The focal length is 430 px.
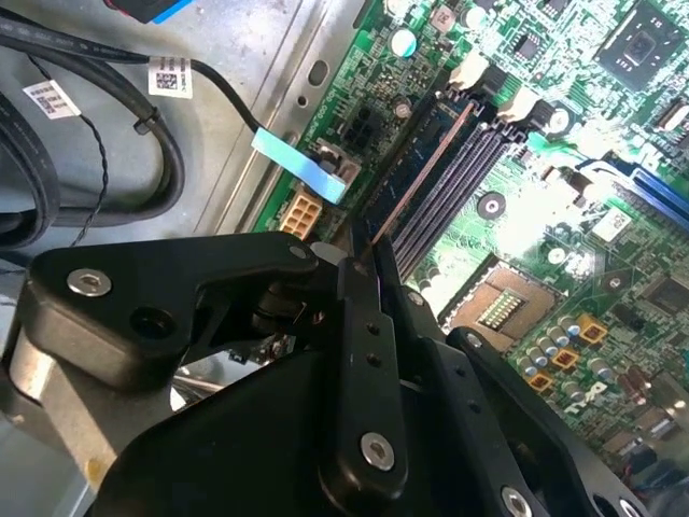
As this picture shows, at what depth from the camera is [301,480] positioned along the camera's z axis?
0.203 feet

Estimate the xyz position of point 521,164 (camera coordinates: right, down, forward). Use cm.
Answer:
(7.0, -3.7, 16.7)

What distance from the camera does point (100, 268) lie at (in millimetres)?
73

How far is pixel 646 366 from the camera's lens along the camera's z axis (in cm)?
22.4

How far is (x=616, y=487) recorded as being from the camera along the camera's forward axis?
82 millimetres

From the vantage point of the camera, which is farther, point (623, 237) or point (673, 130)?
point (623, 237)

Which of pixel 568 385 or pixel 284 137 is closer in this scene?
pixel 284 137

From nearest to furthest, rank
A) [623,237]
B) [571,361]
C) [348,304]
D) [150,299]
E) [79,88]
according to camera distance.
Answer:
[150,299], [348,304], [79,88], [623,237], [571,361]

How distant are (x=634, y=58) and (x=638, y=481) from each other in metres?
0.208

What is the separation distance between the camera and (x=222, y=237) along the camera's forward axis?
0.101 meters

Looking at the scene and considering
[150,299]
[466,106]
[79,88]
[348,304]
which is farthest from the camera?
[79,88]

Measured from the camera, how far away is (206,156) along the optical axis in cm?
17.5

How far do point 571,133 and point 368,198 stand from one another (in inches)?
3.21

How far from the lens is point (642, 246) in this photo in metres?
0.187

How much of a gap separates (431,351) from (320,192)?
0.240ft

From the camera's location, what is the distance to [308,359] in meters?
0.087

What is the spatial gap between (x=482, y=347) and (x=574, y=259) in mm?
102

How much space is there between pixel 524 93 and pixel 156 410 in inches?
5.37

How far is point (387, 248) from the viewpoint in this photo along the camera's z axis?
145 mm

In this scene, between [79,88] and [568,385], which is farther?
[568,385]

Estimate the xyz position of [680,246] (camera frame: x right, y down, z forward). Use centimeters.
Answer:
(15.0, -0.5, 18.8)

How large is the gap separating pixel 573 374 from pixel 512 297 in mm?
66

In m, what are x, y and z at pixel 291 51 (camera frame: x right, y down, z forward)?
(-0.019, -0.077, 0.157)
